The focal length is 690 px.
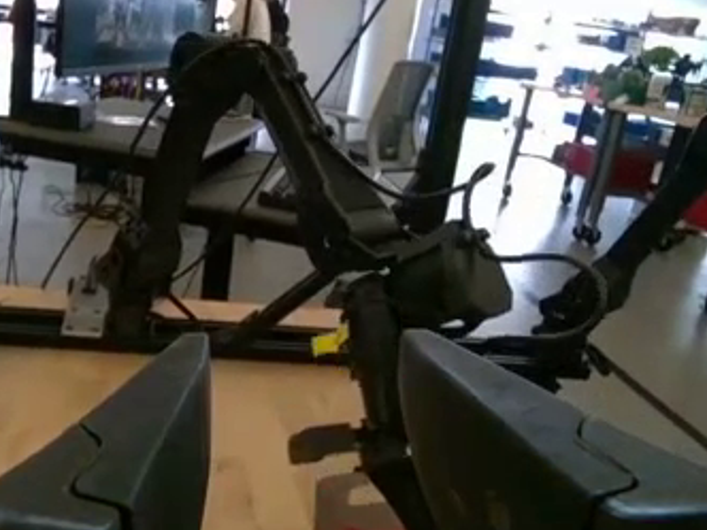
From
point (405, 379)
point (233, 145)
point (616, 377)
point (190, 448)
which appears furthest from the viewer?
point (616, 377)

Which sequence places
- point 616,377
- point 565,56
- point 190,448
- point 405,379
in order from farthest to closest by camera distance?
point 565,56
point 616,377
point 405,379
point 190,448

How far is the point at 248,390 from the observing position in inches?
32.06

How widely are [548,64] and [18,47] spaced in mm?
4865

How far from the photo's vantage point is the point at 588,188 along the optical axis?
497.8 centimetres

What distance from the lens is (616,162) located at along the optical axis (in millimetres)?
4952

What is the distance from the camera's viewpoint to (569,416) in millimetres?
79

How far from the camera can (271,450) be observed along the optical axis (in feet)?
2.350

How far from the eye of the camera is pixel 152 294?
851 millimetres

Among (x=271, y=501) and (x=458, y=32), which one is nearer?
(x=271, y=501)

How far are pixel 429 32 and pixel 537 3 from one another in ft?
3.267

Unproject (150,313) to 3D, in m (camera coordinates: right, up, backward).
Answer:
(-0.264, -0.064, -0.869)

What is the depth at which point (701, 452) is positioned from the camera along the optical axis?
264.8cm

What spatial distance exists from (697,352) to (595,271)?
9.396 ft

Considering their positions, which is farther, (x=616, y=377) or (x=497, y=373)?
(x=616, y=377)

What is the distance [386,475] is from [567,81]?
525.7 cm

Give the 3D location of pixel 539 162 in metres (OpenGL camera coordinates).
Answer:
(1.422, 0.807, -5.676)

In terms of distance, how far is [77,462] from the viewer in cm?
6.3

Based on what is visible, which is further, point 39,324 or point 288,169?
point 39,324

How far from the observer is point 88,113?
1348 mm

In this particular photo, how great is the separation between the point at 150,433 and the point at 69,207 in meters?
3.897

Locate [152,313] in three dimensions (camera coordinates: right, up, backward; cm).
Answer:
(-26.6, -6.5, -88.4)

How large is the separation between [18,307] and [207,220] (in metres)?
0.488
